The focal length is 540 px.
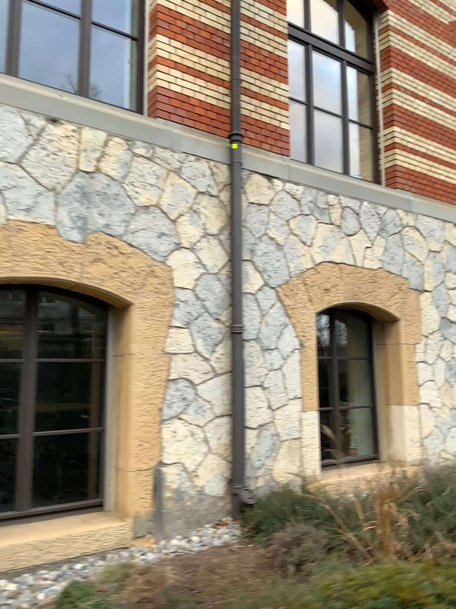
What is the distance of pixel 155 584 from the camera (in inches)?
131

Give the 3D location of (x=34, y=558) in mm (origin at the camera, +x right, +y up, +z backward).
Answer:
(-1291, -1694, -3608)

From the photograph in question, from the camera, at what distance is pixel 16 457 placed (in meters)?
3.98

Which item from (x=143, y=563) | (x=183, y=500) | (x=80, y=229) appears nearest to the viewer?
(x=143, y=563)

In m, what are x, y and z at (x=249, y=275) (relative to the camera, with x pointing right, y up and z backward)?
(0.20, 0.27, -4.90)

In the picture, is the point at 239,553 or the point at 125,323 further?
the point at 125,323

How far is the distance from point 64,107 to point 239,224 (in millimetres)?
1726

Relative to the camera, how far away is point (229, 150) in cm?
488

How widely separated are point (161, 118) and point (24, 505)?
3319mm

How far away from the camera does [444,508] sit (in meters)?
3.69

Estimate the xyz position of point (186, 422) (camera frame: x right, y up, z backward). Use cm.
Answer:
(-34, -96, -440)

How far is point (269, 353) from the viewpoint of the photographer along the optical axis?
5001 millimetres

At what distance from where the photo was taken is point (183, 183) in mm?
4630

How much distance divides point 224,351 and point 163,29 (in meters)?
2.92

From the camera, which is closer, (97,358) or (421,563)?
(421,563)

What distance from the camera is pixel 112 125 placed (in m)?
4.30

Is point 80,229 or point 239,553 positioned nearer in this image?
point 239,553

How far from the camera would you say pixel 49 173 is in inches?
155

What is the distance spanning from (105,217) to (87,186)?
0.86ft

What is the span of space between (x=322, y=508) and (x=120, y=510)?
154cm

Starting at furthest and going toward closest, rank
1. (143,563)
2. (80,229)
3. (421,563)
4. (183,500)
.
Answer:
(183,500)
(80,229)
(143,563)
(421,563)

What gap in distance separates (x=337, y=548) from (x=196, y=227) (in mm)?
2724

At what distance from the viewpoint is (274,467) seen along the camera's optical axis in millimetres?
4923
